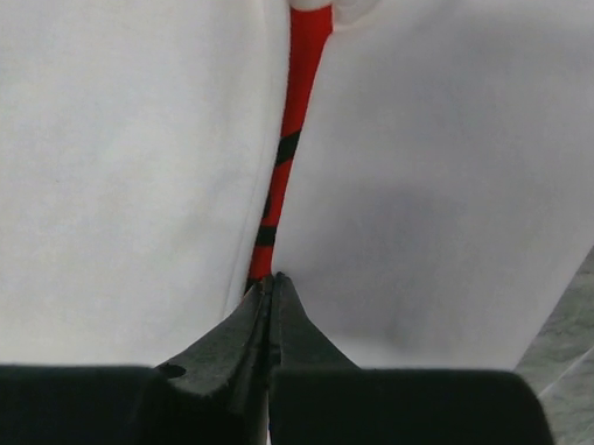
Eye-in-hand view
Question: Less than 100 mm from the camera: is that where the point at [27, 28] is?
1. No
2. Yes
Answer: 1. No

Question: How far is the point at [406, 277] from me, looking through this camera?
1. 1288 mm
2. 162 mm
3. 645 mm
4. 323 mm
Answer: 2. 162 mm

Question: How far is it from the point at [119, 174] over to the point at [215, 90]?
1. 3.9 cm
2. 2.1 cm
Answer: 1. 3.9 cm

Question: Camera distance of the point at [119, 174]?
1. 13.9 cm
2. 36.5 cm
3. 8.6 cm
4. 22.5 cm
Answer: 1. 13.9 cm

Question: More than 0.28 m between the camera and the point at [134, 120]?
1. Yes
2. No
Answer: 2. No

